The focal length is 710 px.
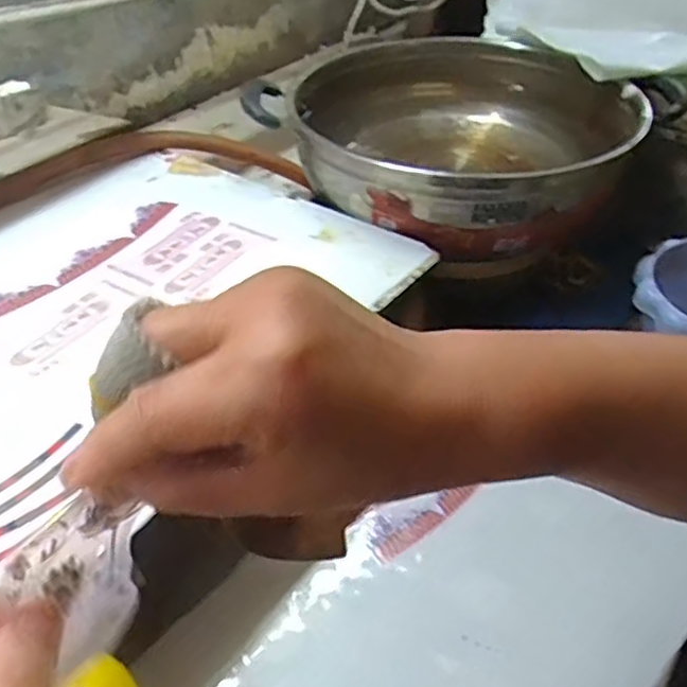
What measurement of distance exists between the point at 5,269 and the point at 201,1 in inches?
26.90

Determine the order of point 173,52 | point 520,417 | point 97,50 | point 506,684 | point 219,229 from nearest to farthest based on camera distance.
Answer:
point 520,417, point 506,684, point 219,229, point 97,50, point 173,52

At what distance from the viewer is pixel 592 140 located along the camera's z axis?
740 millimetres

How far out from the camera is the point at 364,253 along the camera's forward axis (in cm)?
58.7

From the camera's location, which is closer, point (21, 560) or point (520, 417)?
point (21, 560)

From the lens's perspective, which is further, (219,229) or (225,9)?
(225,9)

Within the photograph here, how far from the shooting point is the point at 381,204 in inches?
23.60

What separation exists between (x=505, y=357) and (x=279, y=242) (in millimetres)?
374

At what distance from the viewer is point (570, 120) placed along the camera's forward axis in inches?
29.72

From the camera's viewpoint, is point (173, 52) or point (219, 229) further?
point (173, 52)

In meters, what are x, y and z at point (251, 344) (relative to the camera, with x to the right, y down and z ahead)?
(-0.026, 0.000, 0.200)

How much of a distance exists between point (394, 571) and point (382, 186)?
0.308 meters

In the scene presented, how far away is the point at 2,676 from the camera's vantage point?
0.200 metres

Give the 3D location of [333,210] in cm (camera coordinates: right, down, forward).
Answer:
(-0.9, -12.3, 65.1)

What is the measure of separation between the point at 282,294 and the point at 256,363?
26 mm

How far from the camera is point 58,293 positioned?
57.1 cm

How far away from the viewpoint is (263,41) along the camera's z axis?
1.245 meters

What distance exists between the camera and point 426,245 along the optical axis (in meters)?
0.606

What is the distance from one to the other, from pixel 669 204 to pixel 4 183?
0.712 meters

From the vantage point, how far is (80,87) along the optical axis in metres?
0.993

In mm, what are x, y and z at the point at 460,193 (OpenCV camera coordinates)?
(96, -123, 579)

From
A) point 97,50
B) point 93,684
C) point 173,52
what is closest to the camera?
point 93,684

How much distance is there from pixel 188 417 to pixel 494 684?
1.157 ft
